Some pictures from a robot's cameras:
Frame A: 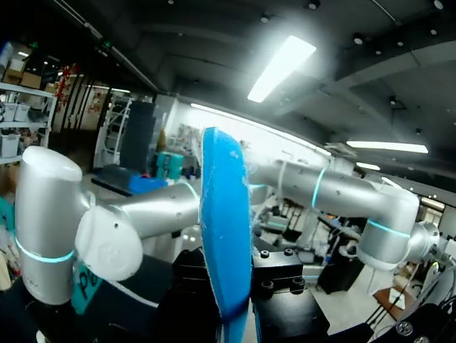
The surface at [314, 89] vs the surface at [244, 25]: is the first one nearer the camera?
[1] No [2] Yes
1
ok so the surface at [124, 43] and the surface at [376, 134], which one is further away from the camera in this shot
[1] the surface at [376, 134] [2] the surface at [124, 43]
1
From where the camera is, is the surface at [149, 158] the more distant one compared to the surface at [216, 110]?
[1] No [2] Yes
1
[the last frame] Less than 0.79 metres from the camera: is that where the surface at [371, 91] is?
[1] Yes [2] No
2
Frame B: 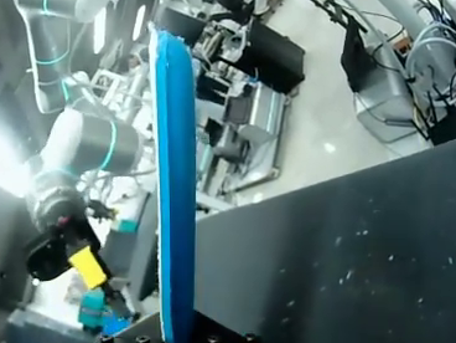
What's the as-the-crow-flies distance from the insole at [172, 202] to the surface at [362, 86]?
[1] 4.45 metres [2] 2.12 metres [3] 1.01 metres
3
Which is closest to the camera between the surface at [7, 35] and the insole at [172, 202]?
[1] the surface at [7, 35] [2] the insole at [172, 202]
2
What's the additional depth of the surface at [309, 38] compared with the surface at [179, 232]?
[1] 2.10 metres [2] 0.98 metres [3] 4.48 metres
1
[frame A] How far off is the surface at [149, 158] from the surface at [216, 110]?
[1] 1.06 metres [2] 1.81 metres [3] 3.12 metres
3
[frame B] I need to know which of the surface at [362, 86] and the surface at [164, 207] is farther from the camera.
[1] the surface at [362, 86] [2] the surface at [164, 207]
1
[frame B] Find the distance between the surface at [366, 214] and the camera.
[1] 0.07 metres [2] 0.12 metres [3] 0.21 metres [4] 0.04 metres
3
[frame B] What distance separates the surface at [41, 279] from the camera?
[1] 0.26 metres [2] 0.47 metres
1
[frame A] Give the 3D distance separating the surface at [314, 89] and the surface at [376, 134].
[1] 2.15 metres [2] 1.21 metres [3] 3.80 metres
1
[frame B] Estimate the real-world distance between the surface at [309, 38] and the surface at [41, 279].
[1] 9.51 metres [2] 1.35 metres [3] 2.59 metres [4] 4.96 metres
3
